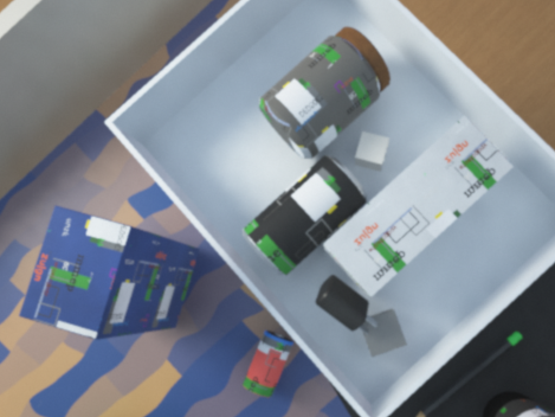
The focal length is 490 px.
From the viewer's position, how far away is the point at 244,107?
0.580 m

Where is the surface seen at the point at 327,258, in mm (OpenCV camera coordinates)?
(55, 55, 532)

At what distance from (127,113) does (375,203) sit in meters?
0.275

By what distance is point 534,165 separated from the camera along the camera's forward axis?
48.2 cm

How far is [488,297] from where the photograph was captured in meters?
0.491

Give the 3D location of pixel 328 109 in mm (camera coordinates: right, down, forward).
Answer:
(51, -97, 487)

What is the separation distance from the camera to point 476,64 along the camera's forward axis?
4.432 ft

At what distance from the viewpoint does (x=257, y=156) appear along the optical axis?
567mm

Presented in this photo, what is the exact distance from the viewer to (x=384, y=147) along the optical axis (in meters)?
0.515

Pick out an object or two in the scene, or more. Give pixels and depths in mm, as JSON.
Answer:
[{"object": "box", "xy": [417, 206], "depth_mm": 431}, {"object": "block", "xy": [384, 333], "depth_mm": 472}, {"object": "battery", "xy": [268, 364], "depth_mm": 493}]

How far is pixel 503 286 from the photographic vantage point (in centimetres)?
48.1

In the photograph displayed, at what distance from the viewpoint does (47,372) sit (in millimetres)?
564
